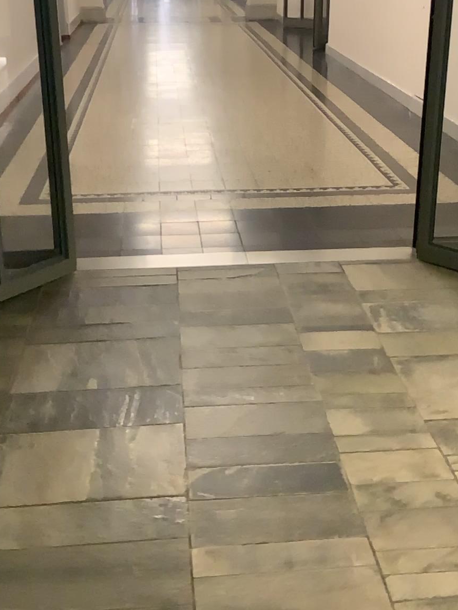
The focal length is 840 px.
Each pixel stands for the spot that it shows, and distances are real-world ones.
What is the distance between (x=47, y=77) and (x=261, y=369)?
155 centimetres

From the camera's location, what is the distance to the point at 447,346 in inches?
125

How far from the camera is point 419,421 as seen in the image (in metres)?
2.71

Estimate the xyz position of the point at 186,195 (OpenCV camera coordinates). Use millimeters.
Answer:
(-246, -627, 4797)

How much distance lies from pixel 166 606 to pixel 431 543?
2.25ft

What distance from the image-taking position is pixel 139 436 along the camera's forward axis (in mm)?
2646

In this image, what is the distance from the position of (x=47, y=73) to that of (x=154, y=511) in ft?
6.56

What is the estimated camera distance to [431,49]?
361 centimetres

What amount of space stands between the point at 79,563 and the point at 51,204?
1862 mm

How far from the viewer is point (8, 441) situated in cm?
262

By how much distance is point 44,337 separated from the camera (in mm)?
3221

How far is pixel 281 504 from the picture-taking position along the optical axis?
2.35m

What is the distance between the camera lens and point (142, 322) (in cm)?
334

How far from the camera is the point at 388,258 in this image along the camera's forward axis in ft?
12.9

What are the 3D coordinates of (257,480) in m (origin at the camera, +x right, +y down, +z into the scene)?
(0.08, 0.49, 2.45)

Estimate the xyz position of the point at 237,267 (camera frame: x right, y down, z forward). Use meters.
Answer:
(0.04, -0.17, 3.86)
